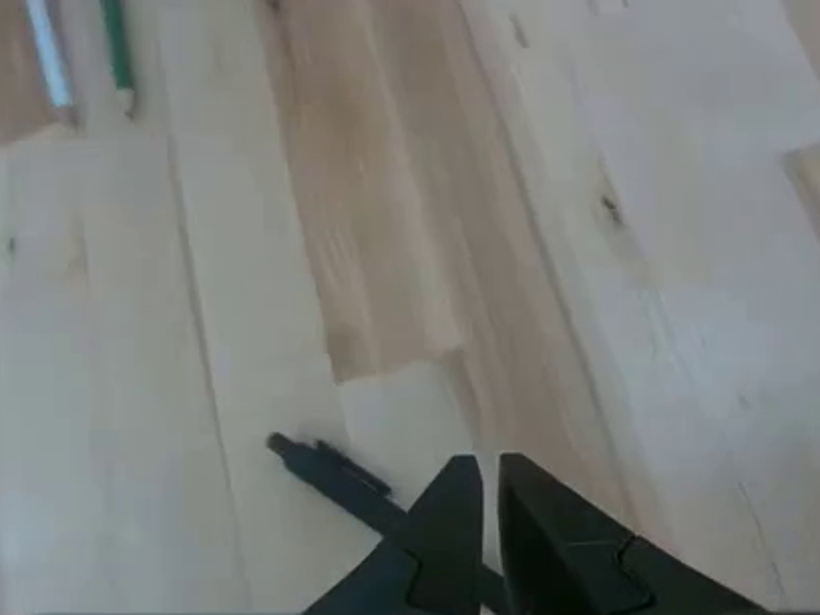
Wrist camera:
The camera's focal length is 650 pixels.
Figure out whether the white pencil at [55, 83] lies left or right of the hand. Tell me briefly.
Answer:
Left, no doubt.
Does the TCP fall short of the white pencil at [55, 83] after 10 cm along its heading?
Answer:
yes
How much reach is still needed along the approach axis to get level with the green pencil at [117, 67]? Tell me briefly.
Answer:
19.4 cm forward.
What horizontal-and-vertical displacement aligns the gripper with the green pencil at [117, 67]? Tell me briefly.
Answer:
You'd go 13.8 cm left and 7.6 cm up.
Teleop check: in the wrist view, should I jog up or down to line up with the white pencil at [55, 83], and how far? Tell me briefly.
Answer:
You need 7.1 cm up.
